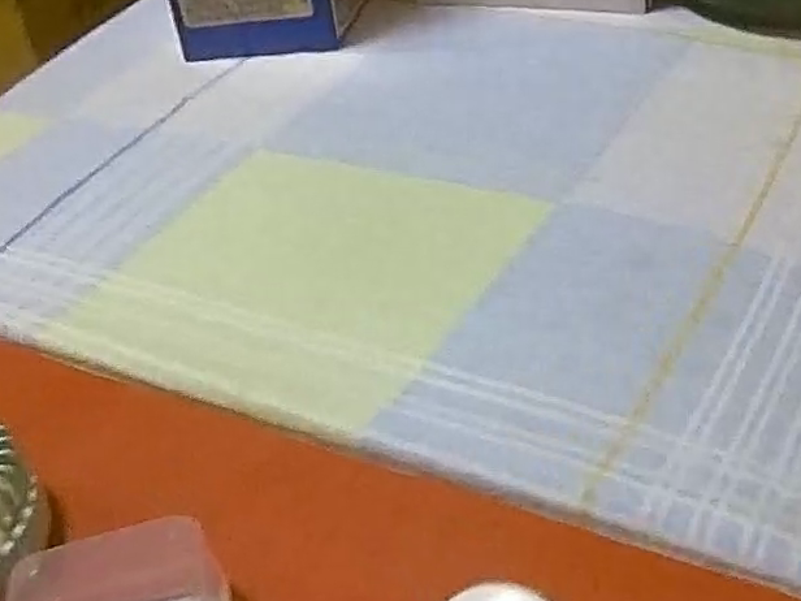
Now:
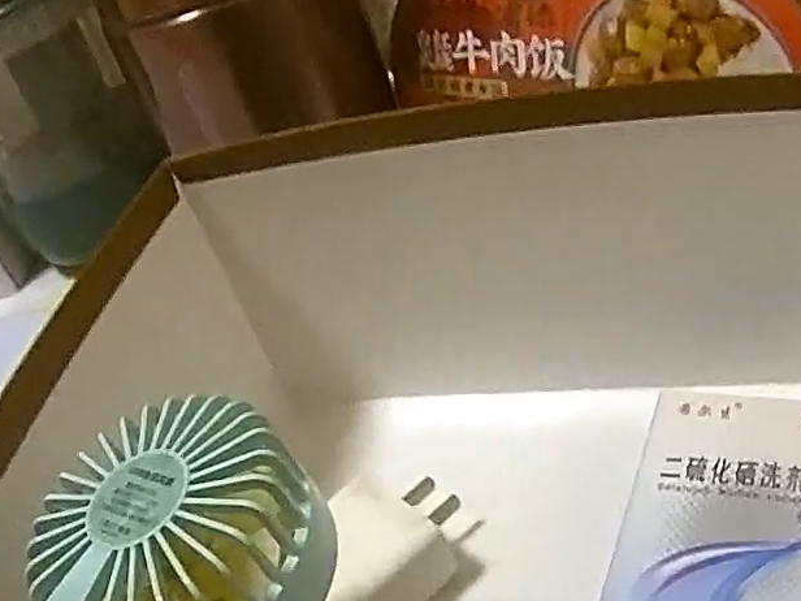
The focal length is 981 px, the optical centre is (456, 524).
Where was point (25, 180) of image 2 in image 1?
out of view
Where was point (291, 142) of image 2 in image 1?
out of view
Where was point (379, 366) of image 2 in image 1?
out of view
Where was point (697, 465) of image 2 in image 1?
out of view
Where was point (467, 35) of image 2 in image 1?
out of view
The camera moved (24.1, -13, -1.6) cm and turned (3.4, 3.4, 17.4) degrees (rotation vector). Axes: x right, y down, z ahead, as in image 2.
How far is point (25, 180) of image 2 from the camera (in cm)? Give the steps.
Match in image 1: out of view, so can't triangulate
Estimated depth ≈ 44.5 cm
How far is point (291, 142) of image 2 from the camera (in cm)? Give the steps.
Match in image 1: out of view, so can't triangulate
Estimated depth ≈ 28.2 cm
